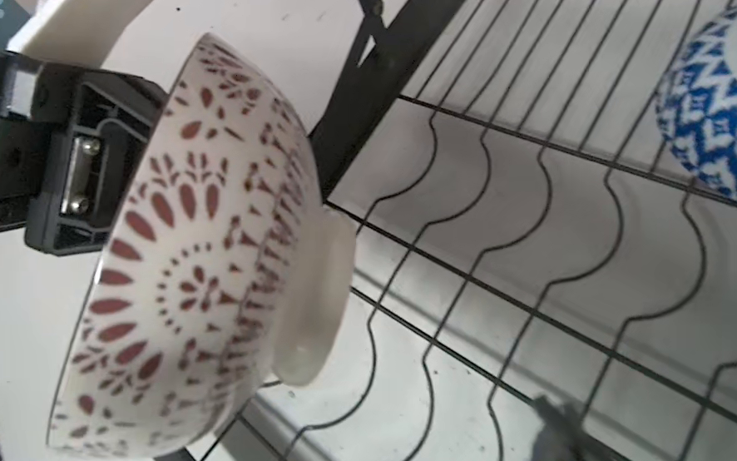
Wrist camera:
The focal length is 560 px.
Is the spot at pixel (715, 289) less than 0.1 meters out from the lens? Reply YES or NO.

NO

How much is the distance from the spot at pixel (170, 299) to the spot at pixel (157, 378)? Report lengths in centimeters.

about 1.7 centimeters

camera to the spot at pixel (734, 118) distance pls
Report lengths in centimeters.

about 28.1 centimeters

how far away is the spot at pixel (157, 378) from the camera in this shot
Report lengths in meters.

about 0.118 meters

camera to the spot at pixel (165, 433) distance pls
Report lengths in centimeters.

about 12.9 centimeters

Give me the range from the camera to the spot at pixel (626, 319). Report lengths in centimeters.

about 29.9 centimeters

